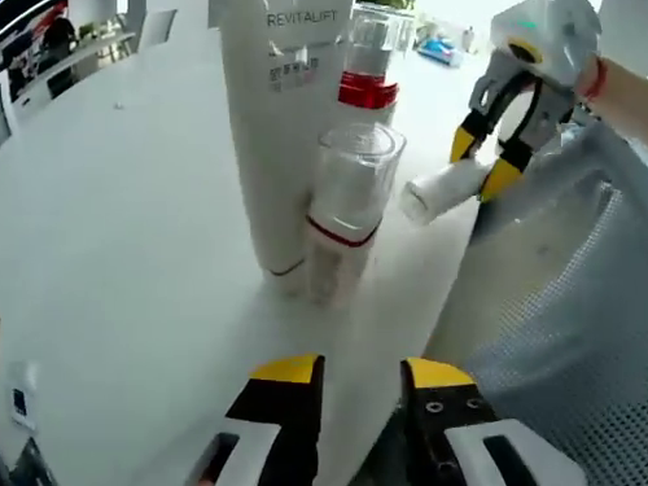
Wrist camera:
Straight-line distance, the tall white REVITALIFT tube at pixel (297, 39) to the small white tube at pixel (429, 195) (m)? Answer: About 0.141 metres
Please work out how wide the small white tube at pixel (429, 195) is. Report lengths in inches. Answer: About 1.1 inches
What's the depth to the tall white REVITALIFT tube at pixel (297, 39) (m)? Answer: About 0.067 metres
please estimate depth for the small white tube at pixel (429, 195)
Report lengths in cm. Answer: About 18.7 centimetres
